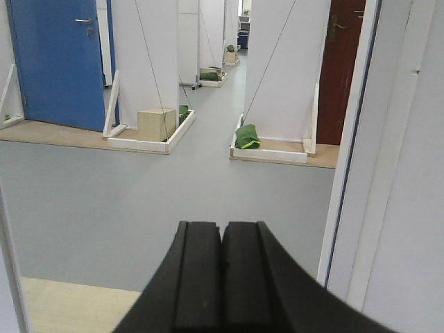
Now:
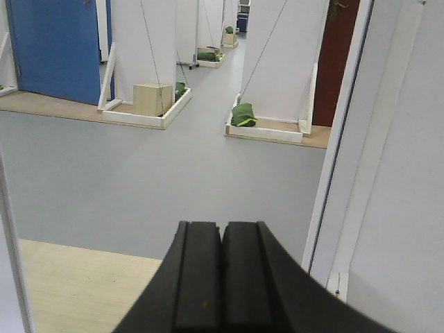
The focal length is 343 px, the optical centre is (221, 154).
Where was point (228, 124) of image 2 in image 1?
[232, 147]
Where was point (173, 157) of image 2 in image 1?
[178, 183]
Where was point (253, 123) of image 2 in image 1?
[257, 145]
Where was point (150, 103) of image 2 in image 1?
[154, 128]
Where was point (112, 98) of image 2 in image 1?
[117, 123]
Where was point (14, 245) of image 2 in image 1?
[21, 305]
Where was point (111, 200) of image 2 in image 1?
[117, 232]
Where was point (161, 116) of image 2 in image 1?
[165, 141]
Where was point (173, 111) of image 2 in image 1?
[177, 135]
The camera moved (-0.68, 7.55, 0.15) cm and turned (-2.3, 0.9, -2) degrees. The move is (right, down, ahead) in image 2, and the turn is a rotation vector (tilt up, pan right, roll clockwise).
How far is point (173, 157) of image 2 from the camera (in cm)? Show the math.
Same point in image 1: (178, 183)
Lens distortion: small
With the camera's turn undone = (178, 183) rotated by (2.3, -0.9, 2) degrees = (172, 168)
Shift in y = 168 - 157 = 11 px
Pixels from centre = 168 - 154 = 14 px
Depth = (focal length * move down - pixels from centre * move ahead) / shift = (343 * 7.55 - 14 * 0.15) / 11 = (2589.65 - 2.1) / 11 = 2587.55 / 11 = 235.2 cm
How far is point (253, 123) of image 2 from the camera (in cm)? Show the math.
Same point in image 1: (257, 145)
Lens distortion: small
With the camera's turn undone = (257, 145) rotated by (2.3, -0.9, 2) degrees = (252, 132)
Shift in y = 132 - 123 = 9 px, too small to triangulate
Depth ≈ 287.1 cm
